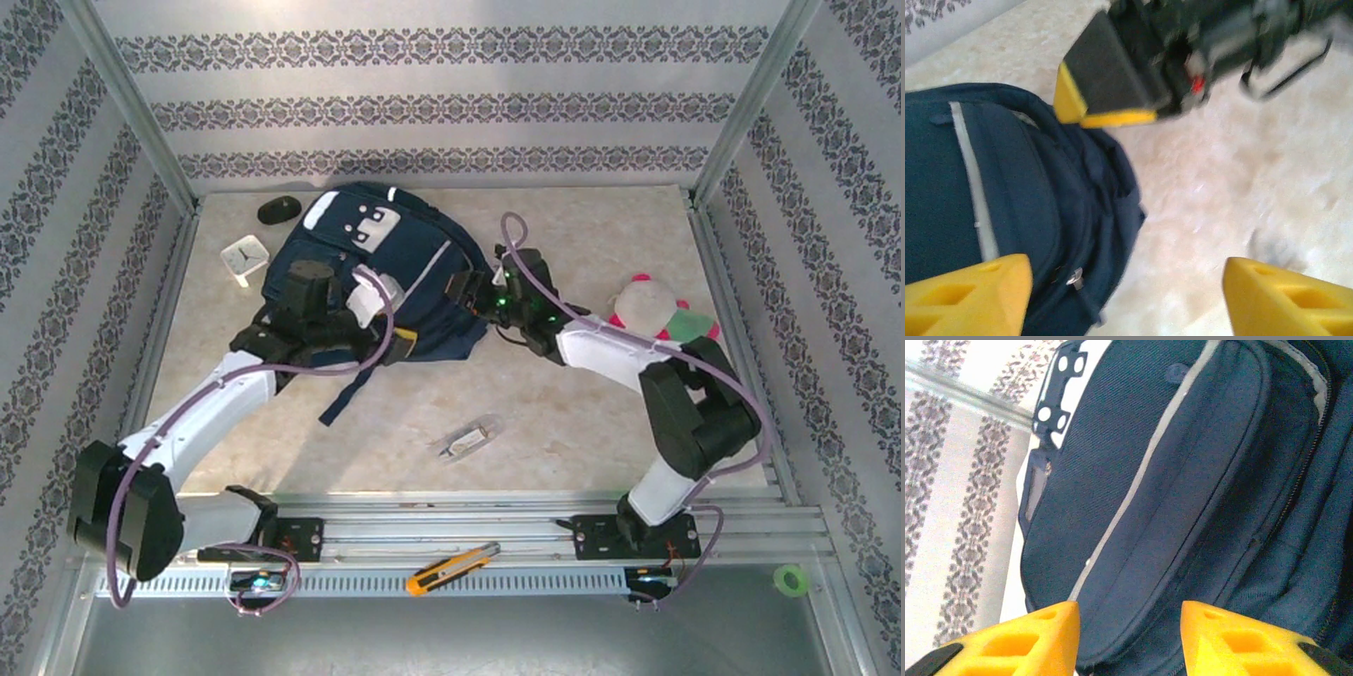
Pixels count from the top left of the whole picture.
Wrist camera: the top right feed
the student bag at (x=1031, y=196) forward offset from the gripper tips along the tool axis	11.4 cm
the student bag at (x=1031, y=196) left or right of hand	left
